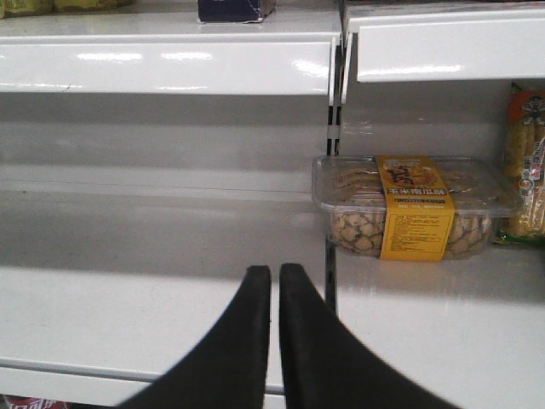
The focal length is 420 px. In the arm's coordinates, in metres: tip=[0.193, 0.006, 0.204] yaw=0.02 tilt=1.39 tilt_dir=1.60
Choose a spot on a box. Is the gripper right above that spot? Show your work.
Box: pixel (347, 185)
Spot straight below the gripper: (272, 297)
Gap right in the picture ≈ 0.091 m
Gap up in the picture ≈ 0.367 m
Picture right, in the arm's axes = (cos(yaw), sin(yaw)) = (cos(0.02), sin(0.02)) = (1.000, 0.020)
Picture up, in the arm's axes = (-sin(yaw), cos(yaw)) = (-0.020, 1.000)
Move = gap right · picture right + gap up · picture up = 0.091 · (1.000, 0.020) + 0.367 · (-0.020, 1.000) = (0.084, 0.369) m
New position = tip + move = (0.193, 0.006) + (0.084, 0.369) = (0.277, 0.375) m
Length of the move = √(0.084² + 0.369²) = 0.378 m
Lined up (within 0.02 m)? 0.378 ≥ 0.02, so no
